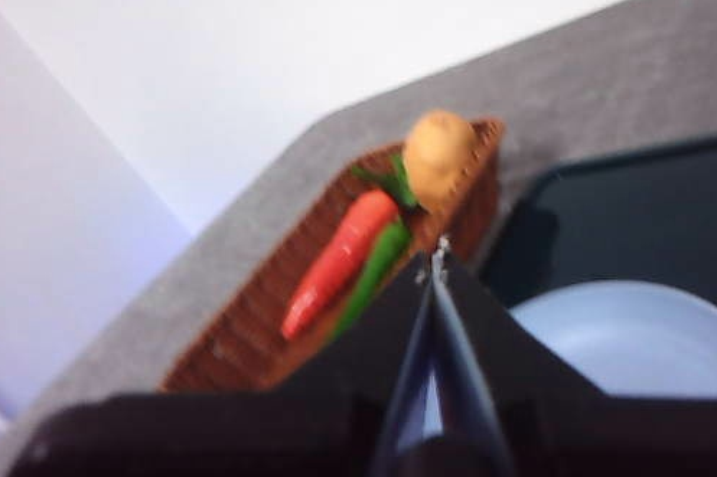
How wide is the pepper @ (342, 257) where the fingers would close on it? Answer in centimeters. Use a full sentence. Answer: The width of the pepper @ (342, 257) is 3.1 centimeters.
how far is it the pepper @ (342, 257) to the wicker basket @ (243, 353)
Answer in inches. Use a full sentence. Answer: The wicker basket @ (243, 353) lies at a distance from the pepper @ (342, 257) of about 4.1 inches.
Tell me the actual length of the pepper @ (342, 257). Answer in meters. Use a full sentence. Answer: The span of the pepper @ (342, 257) along its longest direction is 0.138 meters.
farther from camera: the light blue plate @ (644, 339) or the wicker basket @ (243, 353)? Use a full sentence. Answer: Between the light blue plate @ (644, 339) and the wicker basket @ (243, 353), the greater distance from the camera belongs to the wicker basket.
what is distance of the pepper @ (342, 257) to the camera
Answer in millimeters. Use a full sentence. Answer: The range from the camera to the pepper @ (342, 257) is 529 millimeters.
